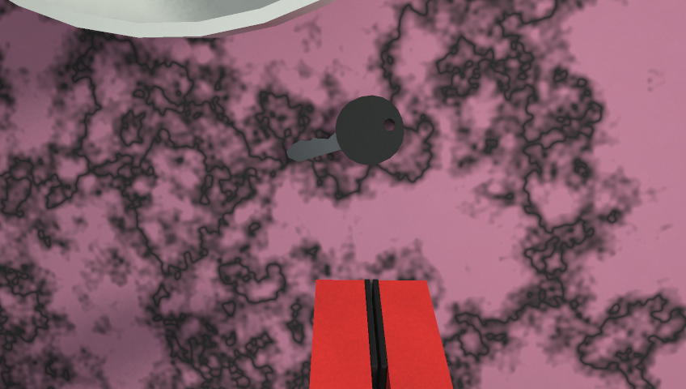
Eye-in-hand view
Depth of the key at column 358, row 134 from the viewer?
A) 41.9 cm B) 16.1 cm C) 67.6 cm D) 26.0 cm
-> B
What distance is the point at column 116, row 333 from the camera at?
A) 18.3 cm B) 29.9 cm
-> A
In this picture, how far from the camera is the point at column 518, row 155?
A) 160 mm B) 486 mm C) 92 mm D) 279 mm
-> A
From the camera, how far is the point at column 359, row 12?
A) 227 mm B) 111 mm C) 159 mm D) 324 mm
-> C
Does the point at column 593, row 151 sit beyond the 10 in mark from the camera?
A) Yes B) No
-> B
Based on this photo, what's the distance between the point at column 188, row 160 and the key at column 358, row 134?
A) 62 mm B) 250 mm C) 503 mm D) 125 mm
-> A
